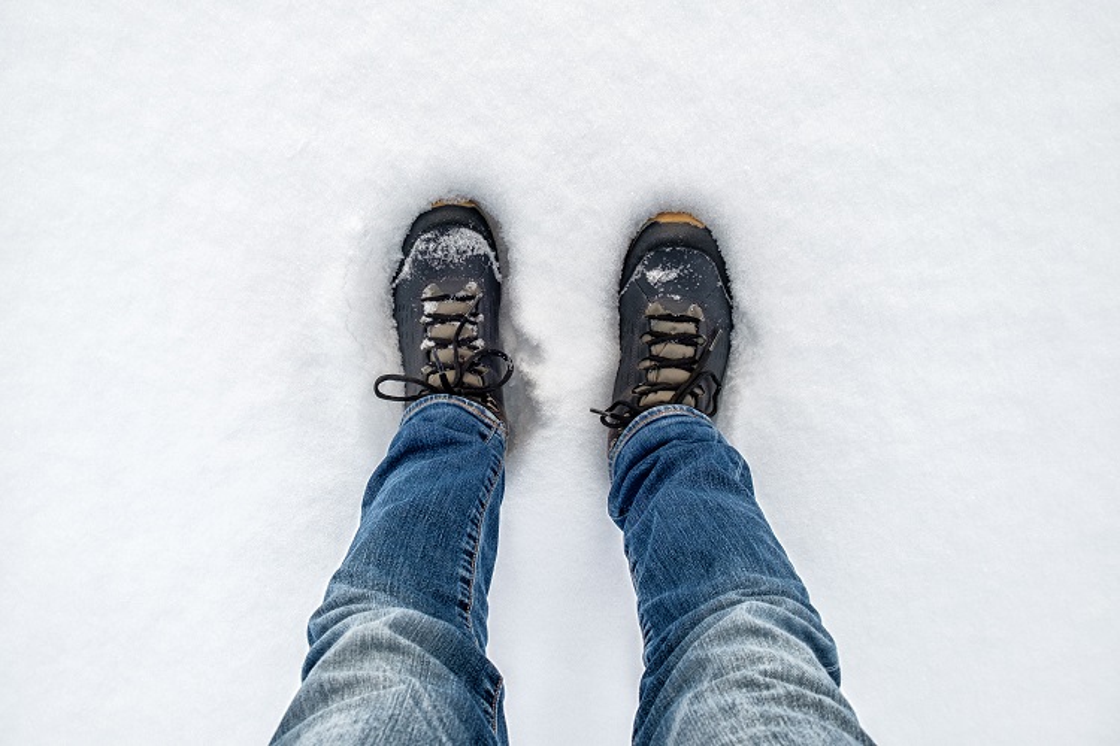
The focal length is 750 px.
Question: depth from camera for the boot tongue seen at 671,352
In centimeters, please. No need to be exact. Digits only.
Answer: 76

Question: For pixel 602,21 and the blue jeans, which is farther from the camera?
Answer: pixel 602,21

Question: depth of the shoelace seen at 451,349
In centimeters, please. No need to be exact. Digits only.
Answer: 76

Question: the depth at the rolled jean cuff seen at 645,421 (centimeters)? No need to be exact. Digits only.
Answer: 71

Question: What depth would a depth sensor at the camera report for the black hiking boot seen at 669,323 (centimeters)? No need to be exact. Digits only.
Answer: 76

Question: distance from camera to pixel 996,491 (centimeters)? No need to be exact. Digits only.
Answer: 79

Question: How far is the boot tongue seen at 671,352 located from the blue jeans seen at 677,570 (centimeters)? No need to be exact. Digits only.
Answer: 25

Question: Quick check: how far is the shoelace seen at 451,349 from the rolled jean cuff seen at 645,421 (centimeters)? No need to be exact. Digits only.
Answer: 21

